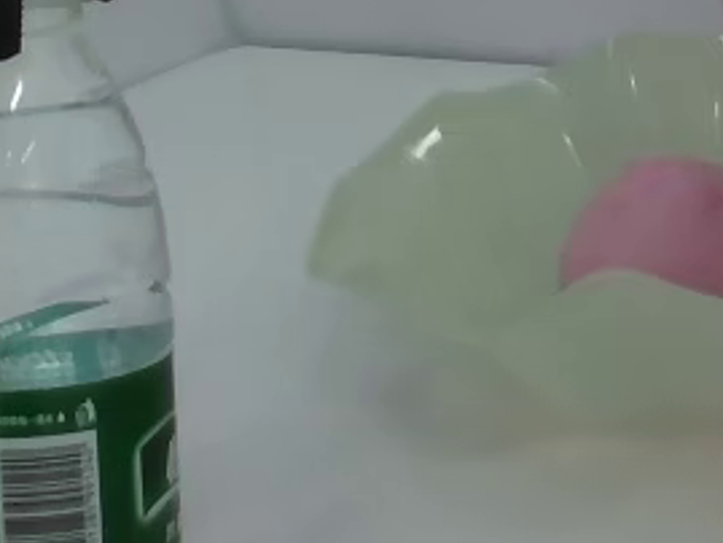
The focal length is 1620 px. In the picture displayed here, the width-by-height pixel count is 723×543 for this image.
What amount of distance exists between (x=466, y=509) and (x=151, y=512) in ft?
0.309

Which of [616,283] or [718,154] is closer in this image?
[616,283]

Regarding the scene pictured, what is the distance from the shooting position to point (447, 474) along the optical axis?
43.7cm

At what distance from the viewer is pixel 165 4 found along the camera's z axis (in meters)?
0.975

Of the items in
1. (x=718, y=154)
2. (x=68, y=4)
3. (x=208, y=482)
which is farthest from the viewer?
(x=718, y=154)

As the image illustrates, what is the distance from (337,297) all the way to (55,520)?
23.6 cm

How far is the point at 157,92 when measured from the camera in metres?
0.934

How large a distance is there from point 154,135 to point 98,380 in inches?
20.26

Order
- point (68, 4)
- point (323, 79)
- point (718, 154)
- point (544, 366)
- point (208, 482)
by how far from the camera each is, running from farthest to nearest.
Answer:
point (323, 79) > point (718, 154) > point (208, 482) > point (544, 366) > point (68, 4)

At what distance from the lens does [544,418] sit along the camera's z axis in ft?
1.490

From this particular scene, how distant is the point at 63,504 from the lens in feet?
1.135

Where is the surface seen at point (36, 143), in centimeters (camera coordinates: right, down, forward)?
(-6.9, -2.7, 34.1)

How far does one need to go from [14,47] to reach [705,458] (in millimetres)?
200

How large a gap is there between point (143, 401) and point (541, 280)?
19.6 cm

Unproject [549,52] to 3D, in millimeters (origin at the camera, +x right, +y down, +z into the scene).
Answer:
(90, -104, 774)

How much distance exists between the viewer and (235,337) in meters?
0.562

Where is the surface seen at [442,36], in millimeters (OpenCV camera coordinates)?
(42, -121, 835)

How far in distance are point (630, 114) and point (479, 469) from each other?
16.0 centimetres

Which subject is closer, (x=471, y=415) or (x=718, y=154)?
(x=471, y=415)

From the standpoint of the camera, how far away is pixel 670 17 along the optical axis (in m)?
0.702

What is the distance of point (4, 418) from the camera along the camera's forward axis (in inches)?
13.34

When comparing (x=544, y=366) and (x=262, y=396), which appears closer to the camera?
(x=544, y=366)

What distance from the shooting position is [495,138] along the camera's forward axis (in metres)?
0.530
